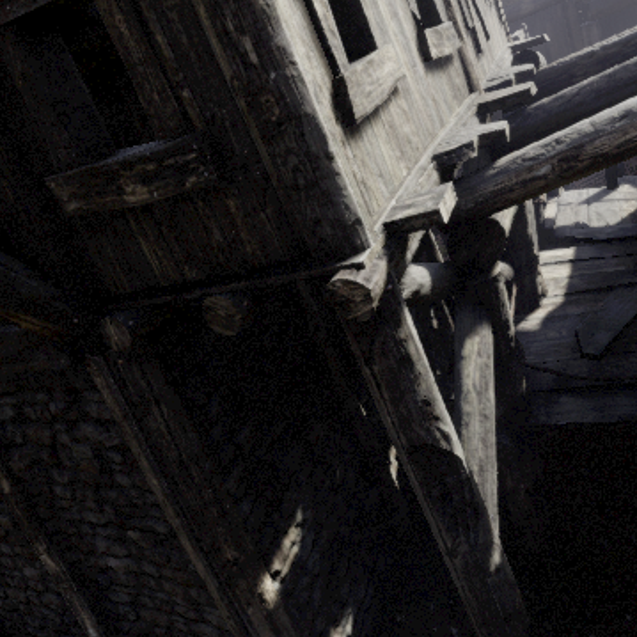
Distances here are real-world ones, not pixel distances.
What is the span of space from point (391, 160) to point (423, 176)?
0.47m

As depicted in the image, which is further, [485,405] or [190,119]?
[485,405]

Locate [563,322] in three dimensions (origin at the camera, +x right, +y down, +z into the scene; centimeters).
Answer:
(312, 1, 748)

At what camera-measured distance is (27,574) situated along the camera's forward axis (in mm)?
7031

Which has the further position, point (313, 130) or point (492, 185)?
point (492, 185)

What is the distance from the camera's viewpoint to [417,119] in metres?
4.90

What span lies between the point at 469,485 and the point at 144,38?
3.61m

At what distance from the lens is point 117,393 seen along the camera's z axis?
14.9ft

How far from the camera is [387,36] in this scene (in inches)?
184

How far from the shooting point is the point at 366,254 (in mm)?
3386

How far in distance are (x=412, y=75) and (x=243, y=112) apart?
244cm

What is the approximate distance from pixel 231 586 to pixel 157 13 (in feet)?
15.5

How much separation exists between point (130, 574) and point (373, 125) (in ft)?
16.9

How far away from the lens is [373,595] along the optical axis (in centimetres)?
736

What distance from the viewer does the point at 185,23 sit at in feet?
10.0

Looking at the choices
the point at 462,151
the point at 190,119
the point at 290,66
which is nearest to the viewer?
the point at 290,66

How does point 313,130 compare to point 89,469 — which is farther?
point 89,469

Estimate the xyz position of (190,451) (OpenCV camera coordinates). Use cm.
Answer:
(-110, 111, 490)

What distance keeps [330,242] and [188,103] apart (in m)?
1.20

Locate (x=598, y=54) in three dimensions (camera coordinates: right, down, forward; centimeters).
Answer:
(386, -369, 778)

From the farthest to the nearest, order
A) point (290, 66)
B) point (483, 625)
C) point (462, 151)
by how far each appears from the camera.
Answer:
point (462, 151), point (483, 625), point (290, 66)

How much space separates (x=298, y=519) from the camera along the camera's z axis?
6.20m

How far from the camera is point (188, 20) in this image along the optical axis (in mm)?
3037
